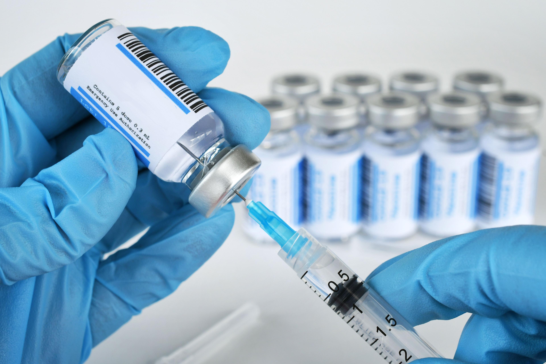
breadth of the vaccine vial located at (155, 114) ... 1.8 cm
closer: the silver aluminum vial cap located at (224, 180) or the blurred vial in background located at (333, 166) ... the silver aluminum vial cap
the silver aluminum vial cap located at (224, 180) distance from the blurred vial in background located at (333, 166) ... 9.5 cm
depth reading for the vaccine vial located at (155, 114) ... 18.9 cm
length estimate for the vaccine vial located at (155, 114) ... 5.1 cm
